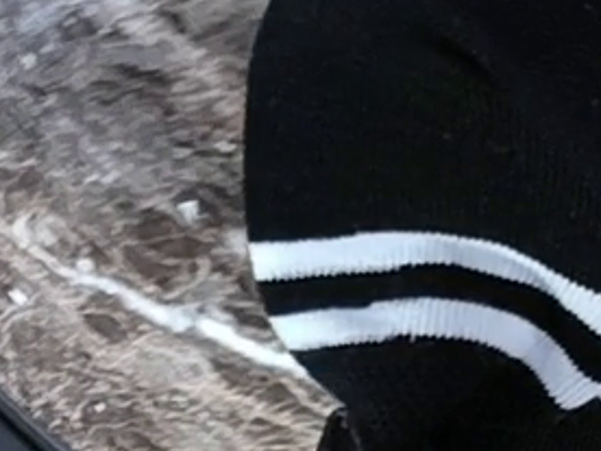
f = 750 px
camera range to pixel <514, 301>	3.2 in.
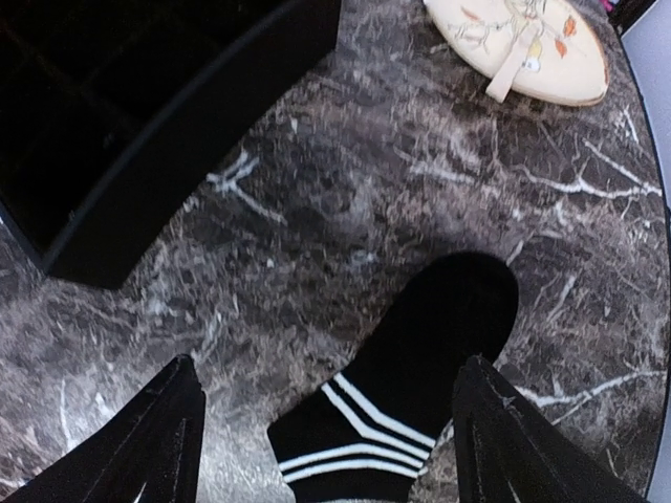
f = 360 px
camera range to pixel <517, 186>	9.2 in.
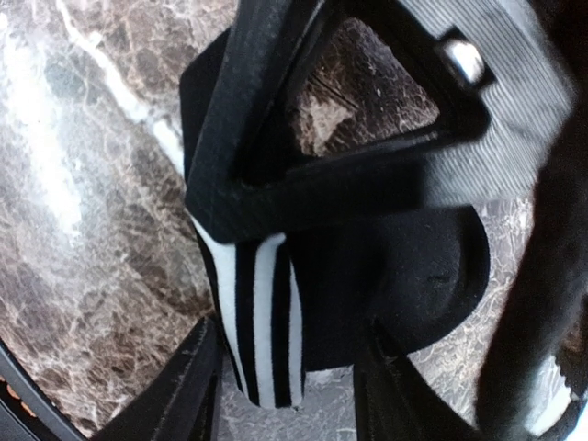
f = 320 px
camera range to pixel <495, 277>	6.0 in.
